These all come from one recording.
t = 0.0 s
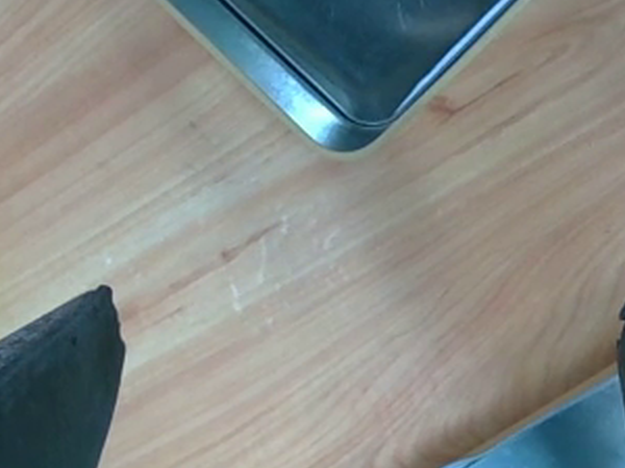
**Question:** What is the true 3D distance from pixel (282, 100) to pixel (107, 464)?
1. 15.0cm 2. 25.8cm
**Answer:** 1. 15.0cm

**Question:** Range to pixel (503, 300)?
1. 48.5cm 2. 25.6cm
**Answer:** 2. 25.6cm

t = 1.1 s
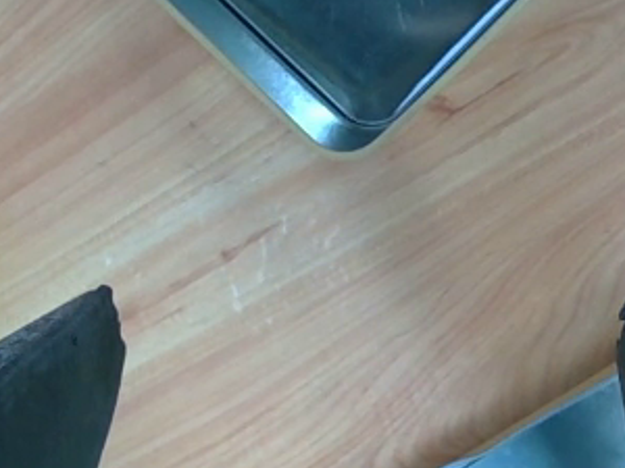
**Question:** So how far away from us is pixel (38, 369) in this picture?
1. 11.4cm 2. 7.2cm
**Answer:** 1. 11.4cm

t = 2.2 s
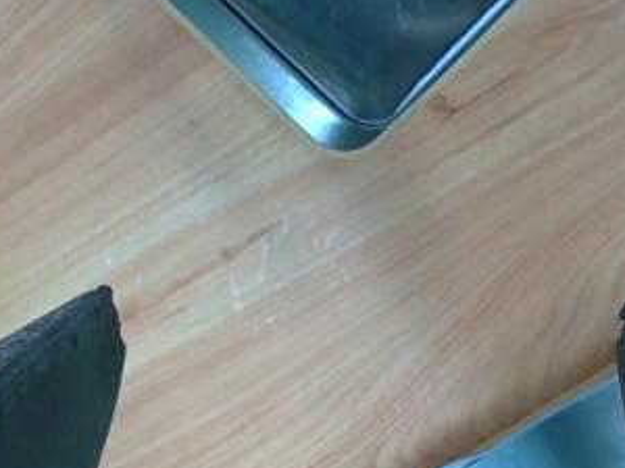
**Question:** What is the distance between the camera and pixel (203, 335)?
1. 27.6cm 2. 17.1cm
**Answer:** 1. 27.6cm

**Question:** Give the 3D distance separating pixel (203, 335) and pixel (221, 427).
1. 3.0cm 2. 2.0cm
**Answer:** 1. 3.0cm

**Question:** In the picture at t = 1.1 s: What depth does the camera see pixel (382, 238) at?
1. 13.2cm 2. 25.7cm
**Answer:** 2. 25.7cm

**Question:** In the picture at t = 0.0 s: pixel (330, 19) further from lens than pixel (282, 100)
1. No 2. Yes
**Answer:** 2. Yes

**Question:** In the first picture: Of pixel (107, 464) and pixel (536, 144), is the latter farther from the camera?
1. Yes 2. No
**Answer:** 2. No

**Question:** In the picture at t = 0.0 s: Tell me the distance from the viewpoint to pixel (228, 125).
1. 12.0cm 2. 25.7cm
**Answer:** 2. 25.7cm

